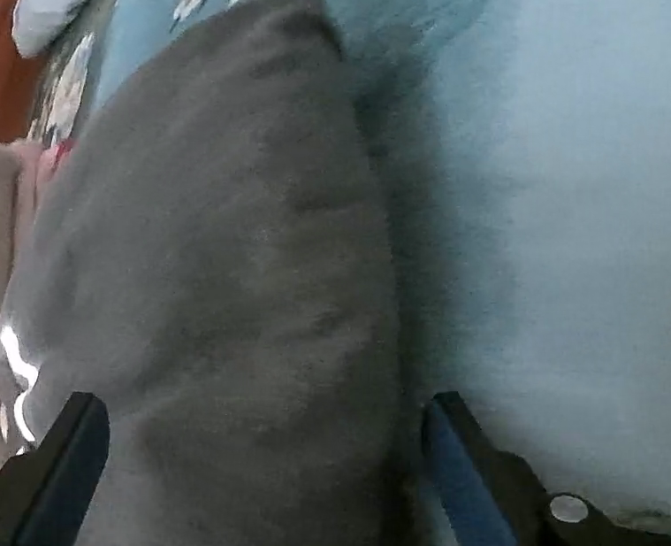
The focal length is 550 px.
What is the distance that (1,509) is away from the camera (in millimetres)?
69

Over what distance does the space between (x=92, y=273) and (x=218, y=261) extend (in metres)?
0.05

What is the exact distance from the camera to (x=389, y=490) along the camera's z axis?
5.11 inches

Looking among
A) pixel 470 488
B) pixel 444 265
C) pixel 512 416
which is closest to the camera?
pixel 470 488

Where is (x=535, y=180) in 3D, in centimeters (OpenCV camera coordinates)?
(4.6, -2.0, 11.7)

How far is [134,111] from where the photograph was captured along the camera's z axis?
14.5 cm

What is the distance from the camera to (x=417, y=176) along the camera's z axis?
0.481 feet

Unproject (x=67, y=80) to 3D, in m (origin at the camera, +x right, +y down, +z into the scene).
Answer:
(-0.384, -0.283, 0.687)

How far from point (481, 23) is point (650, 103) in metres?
0.06

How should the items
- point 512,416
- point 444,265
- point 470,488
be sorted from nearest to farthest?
point 470,488, point 512,416, point 444,265

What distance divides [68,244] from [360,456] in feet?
0.36

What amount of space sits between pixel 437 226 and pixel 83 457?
9.9cm

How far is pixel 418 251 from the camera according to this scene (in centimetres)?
14.2

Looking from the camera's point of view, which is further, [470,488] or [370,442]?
[370,442]

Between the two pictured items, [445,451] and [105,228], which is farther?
[105,228]

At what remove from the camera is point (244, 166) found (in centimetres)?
12.2

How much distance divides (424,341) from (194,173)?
0.07m

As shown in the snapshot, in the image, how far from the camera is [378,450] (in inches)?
4.49

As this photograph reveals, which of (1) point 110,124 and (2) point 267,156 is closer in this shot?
(2) point 267,156

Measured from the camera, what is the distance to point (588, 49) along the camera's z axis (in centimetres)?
10.8

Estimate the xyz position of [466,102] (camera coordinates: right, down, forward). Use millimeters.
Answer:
(35, -44, 136)

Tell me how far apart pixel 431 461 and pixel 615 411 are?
3.9 cm

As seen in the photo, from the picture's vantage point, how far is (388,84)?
0.16m
